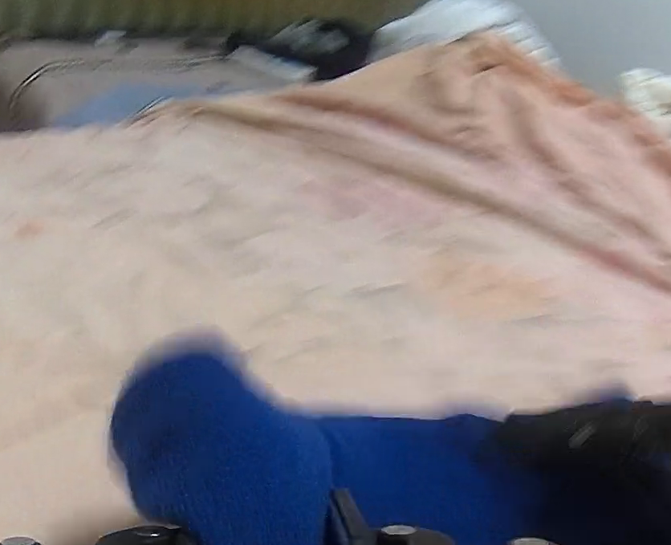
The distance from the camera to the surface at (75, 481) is 21.0 cm.
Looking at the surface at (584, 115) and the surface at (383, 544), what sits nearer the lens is the surface at (383, 544).
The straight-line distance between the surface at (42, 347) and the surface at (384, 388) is 17.5 cm.
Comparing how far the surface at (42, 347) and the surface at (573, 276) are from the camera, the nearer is the surface at (42, 347).
